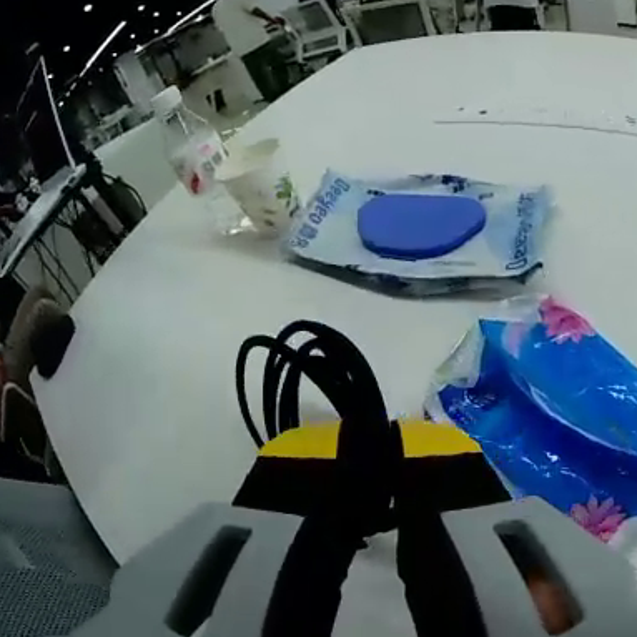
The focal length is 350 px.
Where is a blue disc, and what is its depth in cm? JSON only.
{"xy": [401, 227], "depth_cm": 27.3}
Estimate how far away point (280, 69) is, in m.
3.068
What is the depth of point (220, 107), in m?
4.387
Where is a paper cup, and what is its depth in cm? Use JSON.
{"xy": [253, 177], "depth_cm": 28.6}
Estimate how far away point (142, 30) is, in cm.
403.0
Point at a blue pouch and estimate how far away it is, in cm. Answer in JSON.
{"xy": [571, 423], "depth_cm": 12.7}
